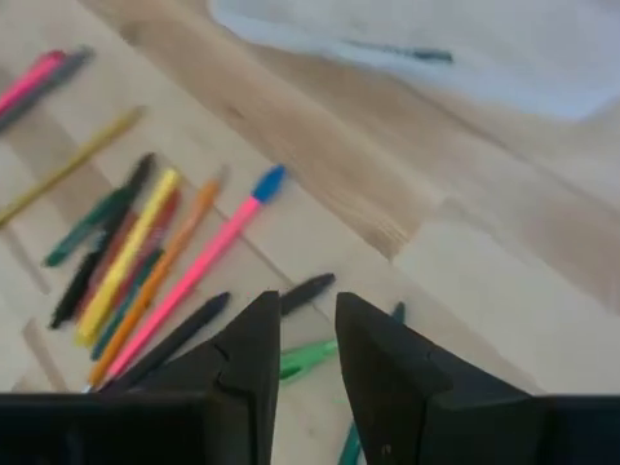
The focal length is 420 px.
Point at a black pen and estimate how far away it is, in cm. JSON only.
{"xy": [65, 310], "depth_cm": 29.7}
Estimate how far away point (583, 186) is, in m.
0.186
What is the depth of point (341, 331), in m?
0.098
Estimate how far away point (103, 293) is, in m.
0.280
